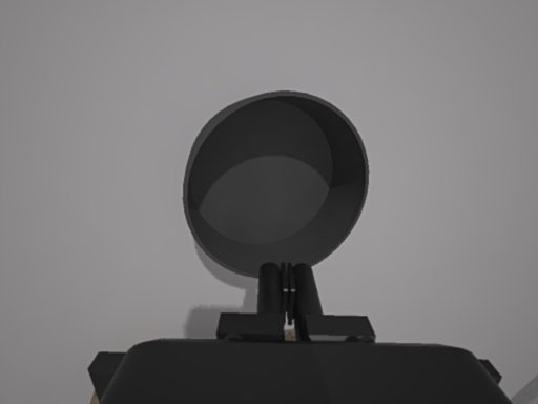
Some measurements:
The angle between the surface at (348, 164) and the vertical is 2 deg.
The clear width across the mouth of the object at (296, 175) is 3.7 inches.
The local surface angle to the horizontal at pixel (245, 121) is 0 deg.
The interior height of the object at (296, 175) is 1.4 inches.
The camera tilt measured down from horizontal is 64 deg.
